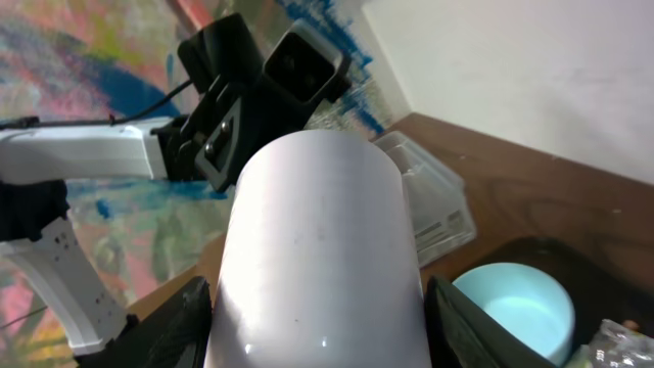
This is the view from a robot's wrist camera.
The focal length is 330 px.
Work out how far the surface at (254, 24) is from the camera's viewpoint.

I'd estimate 93.5 centimetres.

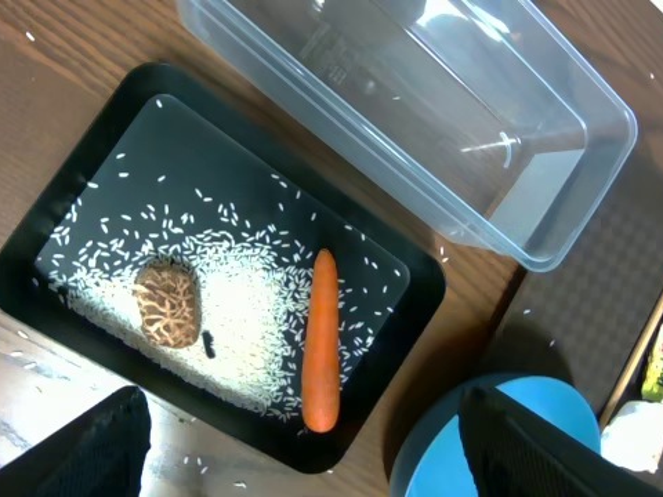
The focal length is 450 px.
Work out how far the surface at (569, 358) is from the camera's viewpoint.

I'd estimate 43.4 centimetres.

